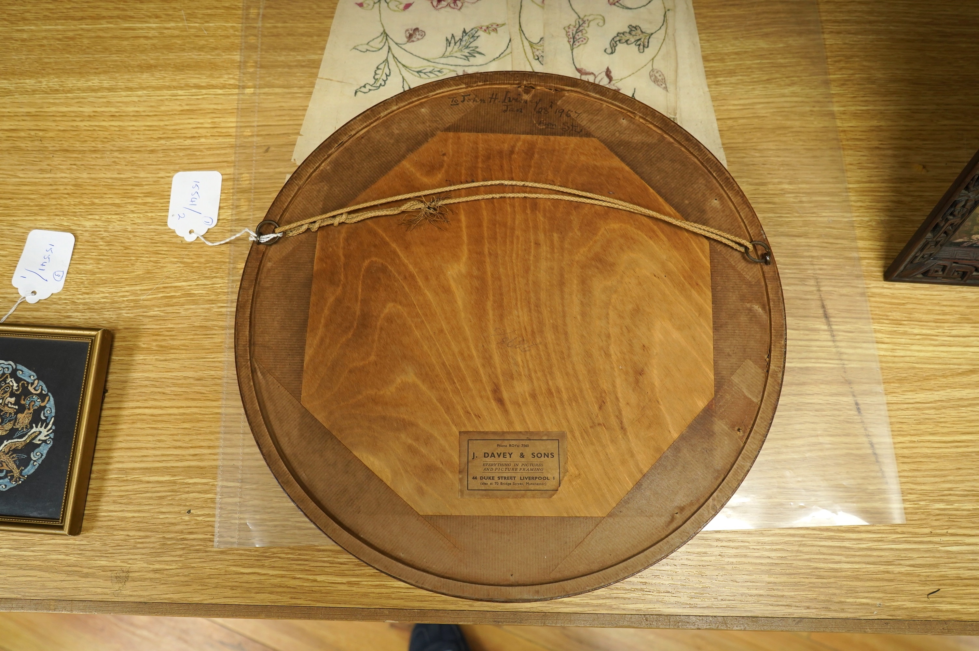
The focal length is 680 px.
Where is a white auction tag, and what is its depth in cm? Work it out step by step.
Pixel: (43, 264)
Opposite edges: (26, 300), (60, 231)
Apparent size = √((60 - 26)² + (300 - 231)²) = 77 px
True size ≈ 5.4 cm
Distance = focal length · true size / apparent size = 680 · 5.4 / 77 = 47.7 cm
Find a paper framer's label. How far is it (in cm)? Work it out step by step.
Pixel: (513, 464)
Opposite edges: (466, 464), (560, 464)
Apparent size = 560 - 466 = 94 px
True size ≈ 5.3 cm
Distance = focal length · true size / apparent size = 680 · 5.3 / 94 = 38.3 cm
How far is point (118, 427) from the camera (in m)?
0.452
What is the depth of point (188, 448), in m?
0.449
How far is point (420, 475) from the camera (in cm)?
38.3
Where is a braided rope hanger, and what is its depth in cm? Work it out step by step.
Pixel: (440, 215)
Opposite edges: (259, 223), (765, 243)
Apparent size = √((765 - 259)² + (243 - 223)²) = 506 px
True size ≈ 30.3 cm
Distance = focal length · true size / apparent size = 680 · 30.3 / 506 = 40.7 cm
